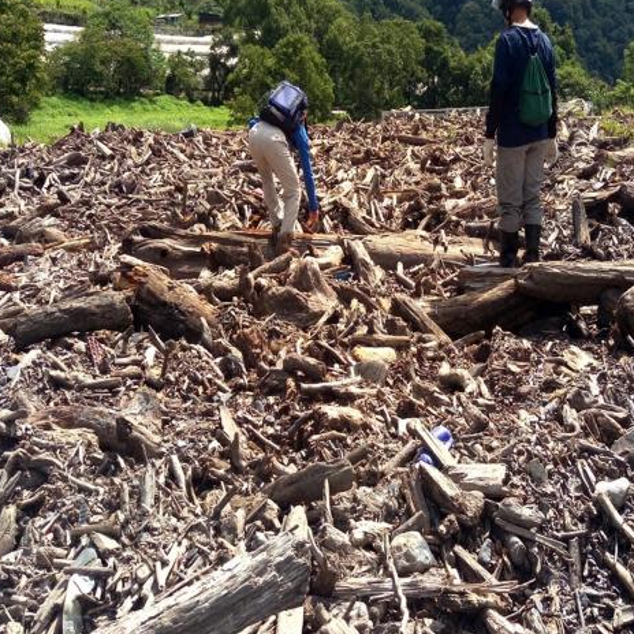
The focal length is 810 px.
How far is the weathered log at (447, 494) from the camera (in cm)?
349.6
